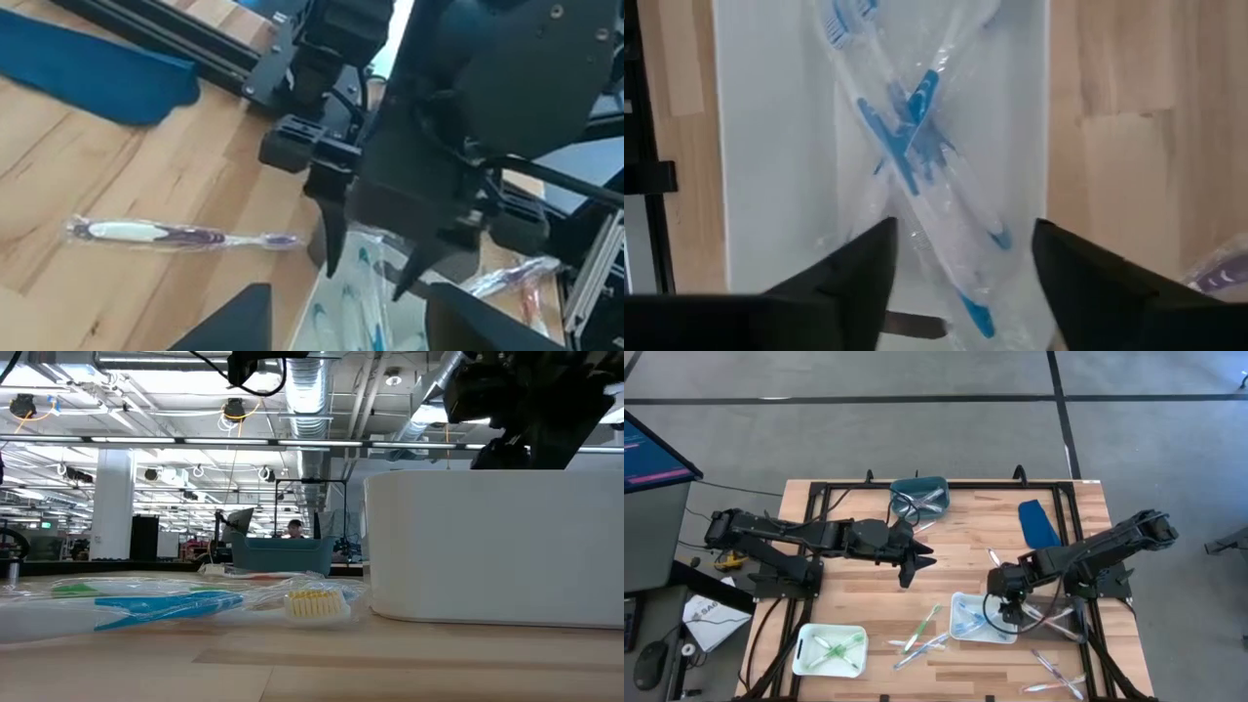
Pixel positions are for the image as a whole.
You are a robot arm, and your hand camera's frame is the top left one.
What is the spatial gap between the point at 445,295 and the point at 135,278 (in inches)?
14.10

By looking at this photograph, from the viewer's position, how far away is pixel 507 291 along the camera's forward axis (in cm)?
58.0

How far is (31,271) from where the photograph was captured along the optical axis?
384mm

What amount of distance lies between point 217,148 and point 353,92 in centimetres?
17.8

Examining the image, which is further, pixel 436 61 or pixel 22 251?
pixel 22 251

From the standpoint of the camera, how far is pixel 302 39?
22.28 inches

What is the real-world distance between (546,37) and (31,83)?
452 millimetres

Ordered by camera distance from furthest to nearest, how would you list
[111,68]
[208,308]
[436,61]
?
[111,68] → [208,308] → [436,61]

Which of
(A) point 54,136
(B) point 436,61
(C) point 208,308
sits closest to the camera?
(B) point 436,61

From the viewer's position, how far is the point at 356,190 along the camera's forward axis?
0.934 ft

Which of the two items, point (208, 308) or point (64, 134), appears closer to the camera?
point (208, 308)

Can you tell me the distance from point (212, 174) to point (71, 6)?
259mm

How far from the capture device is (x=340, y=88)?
61.8 cm

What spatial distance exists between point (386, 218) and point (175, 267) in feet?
0.713

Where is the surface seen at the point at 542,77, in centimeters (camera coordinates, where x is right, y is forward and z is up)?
(9.7, 23.1, 4.1)

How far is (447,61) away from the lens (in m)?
0.261

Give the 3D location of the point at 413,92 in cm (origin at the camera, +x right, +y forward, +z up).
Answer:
(5.6, 30.3, 4.5)

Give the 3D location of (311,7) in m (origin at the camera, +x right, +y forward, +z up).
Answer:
(-0.001, 0.547, 0.166)

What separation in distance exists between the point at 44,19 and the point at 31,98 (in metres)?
0.124

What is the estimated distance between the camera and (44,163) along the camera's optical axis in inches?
17.77

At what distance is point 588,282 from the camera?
59.0cm

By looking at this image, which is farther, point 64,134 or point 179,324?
point 64,134

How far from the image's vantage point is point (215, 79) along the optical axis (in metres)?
0.616
